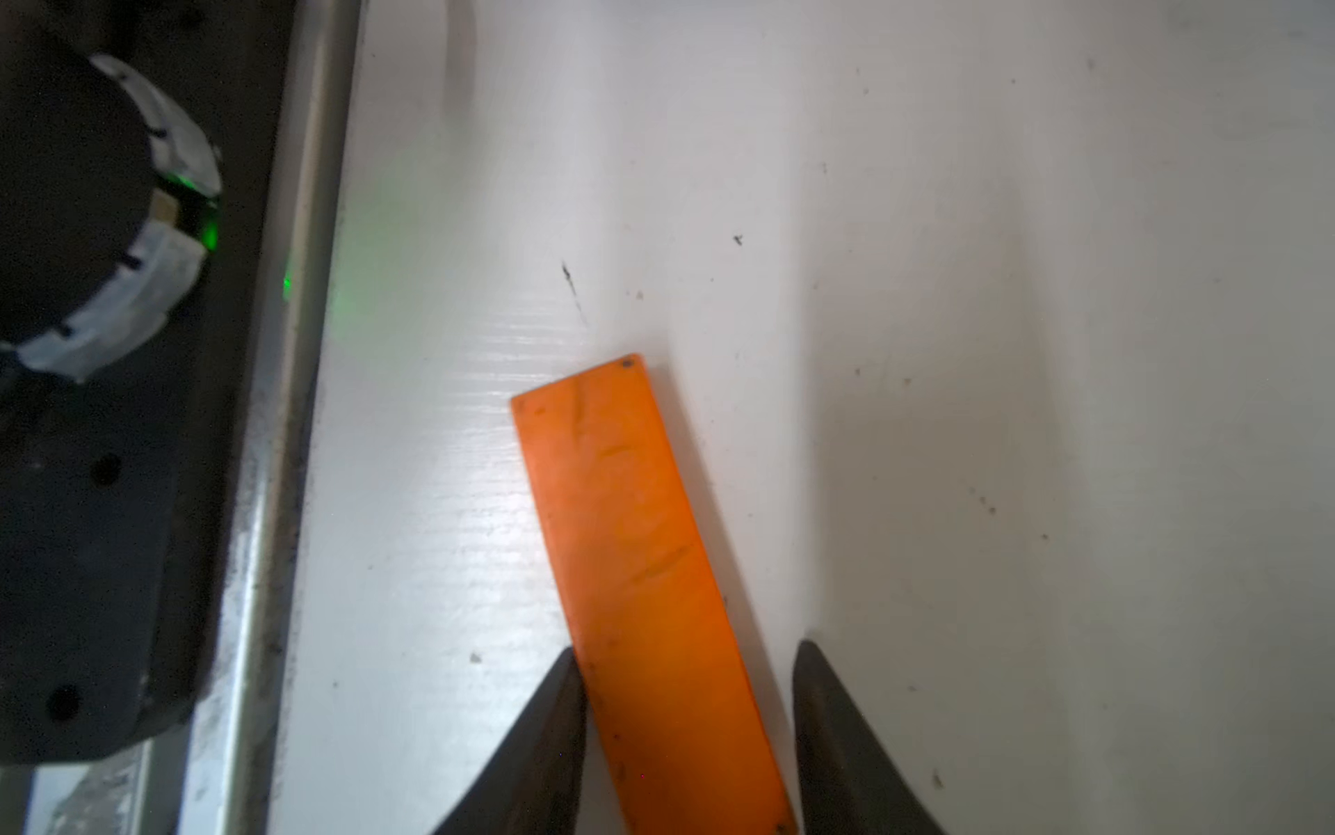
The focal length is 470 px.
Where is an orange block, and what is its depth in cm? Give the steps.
Location: (635, 563)
Edges: (572, 639), (719, 592)
Apparent size = √((719 − 572)² + (639 − 592)²) = 154 px
Real size ≈ 2.7 cm
Distance = focal length × real size ÷ apparent size = 470 × 2.7 ÷ 154 = 8.2 cm
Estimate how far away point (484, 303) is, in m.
0.109
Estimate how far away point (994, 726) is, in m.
0.095
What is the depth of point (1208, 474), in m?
0.104
